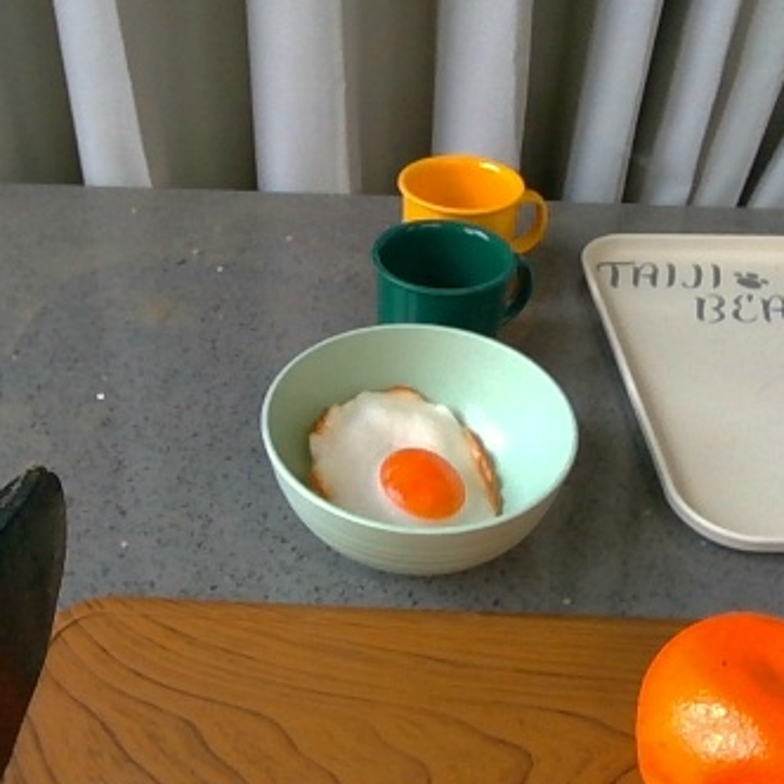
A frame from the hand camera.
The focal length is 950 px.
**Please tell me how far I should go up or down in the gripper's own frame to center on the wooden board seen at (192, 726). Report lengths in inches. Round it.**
8 inches down

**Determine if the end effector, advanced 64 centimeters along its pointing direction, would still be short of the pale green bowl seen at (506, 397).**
no

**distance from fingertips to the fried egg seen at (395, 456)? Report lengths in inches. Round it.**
about 12 inches

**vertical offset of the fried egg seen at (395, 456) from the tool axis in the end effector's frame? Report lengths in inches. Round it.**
8 inches down

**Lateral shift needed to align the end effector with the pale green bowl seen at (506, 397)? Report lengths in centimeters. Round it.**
6 centimeters to the right

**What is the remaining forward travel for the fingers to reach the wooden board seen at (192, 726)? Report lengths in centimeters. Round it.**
about 13 centimeters

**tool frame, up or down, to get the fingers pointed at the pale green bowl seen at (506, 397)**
down

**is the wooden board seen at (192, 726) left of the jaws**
yes

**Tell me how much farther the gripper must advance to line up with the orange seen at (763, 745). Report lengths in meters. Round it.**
about 0.09 meters

